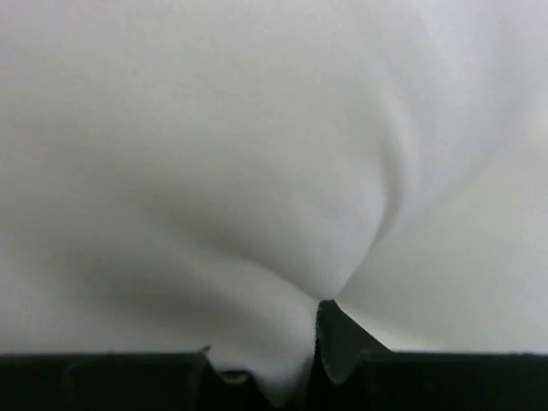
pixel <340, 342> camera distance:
8 centimeters
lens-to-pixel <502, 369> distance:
3 centimeters
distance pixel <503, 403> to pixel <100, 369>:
3 centimeters
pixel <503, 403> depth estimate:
3 centimeters
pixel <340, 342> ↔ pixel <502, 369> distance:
5 centimeters
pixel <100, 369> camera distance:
3 centimeters
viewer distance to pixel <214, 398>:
4 centimeters
